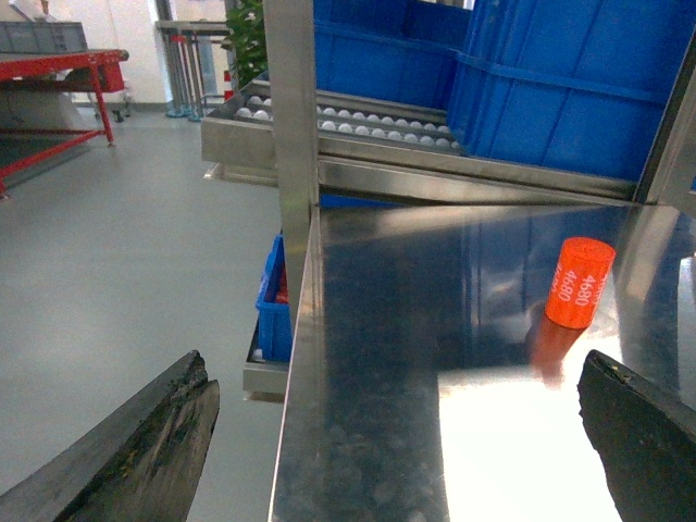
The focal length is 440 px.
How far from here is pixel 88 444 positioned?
6.9 centimetres

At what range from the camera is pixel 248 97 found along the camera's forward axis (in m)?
1.067

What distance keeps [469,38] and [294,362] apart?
782mm

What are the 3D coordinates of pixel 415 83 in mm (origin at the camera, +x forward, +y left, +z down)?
(1188, -165, -512)

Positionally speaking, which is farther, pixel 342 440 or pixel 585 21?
pixel 585 21

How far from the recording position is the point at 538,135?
79.1 cm

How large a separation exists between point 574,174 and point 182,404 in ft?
2.742

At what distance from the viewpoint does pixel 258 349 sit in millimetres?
1104

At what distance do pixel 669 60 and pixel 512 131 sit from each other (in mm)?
263

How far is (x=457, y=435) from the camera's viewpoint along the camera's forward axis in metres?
0.335

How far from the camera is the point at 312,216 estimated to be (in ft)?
2.314

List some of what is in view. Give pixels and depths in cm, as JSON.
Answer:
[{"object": "capacitor", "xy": [578, 283], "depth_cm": 42.7}]

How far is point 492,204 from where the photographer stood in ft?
2.517

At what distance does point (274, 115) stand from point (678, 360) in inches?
22.89

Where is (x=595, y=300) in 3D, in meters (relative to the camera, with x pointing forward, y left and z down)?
(0.436, -0.241, 0.030)

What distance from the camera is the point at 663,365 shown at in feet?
1.337

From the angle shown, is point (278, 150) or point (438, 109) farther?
point (438, 109)

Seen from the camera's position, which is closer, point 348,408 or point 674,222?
point 348,408
